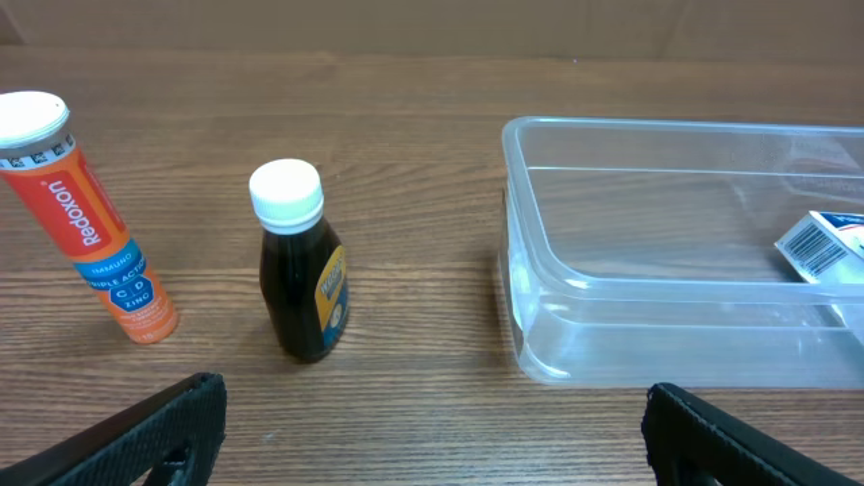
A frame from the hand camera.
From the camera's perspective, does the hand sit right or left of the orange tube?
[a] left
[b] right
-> b
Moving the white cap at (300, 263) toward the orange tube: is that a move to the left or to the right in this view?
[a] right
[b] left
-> b
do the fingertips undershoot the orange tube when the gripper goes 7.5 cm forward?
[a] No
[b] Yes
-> b
